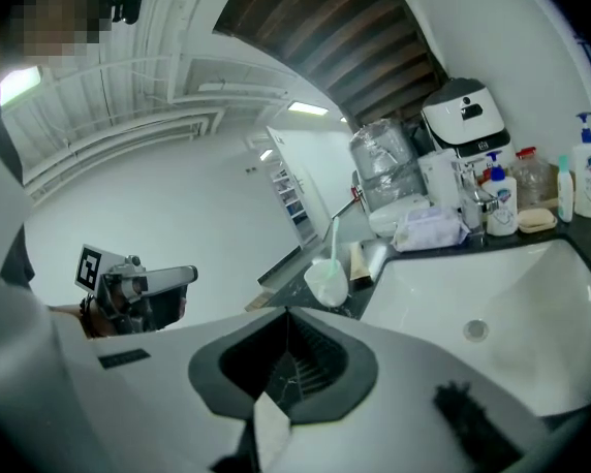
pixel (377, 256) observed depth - 1.3 feet
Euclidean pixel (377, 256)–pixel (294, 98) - 10.2 feet
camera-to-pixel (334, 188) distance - 11.3 feet
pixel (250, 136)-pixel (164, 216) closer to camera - pixel (164, 216)
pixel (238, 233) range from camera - 6.4 feet
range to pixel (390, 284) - 1.0 feet
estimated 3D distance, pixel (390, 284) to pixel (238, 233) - 6.2 feet
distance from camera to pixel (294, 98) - 7.3 feet
